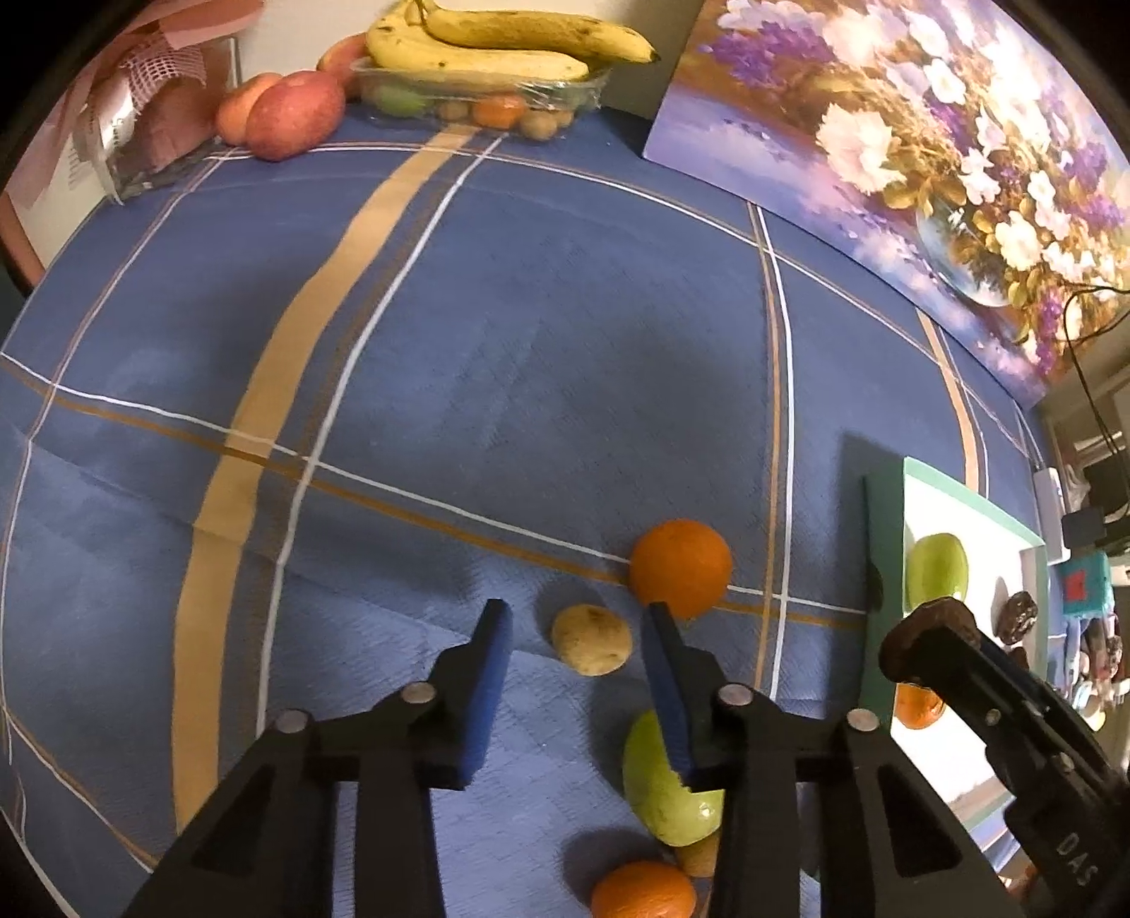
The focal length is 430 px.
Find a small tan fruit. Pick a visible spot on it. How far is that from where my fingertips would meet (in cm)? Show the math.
Where the fingertips would meet: at (570, 609), depth: about 13.1 cm
Small tan fruit: at (590, 635), depth: about 13.3 cm
Forward = object depth - fingertip depth = 13.3 - 13.1 = 0.2 cm
Right of the fingertips: about 0.6 cm
Down from the fingertips: about 1.0 cm
Straight-line distance = sqrt(forward^2 + right^2 + down^2) = sqrt(0.2^2 + 0.6^2 + 1.0^2) = 1.2 cm
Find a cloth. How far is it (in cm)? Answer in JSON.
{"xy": [523, 355], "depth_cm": 17.3}
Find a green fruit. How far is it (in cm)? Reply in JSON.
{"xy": [680, 817], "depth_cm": 10.7}
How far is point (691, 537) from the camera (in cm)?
13.9
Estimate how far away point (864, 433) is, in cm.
21.0
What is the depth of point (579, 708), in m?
0.141
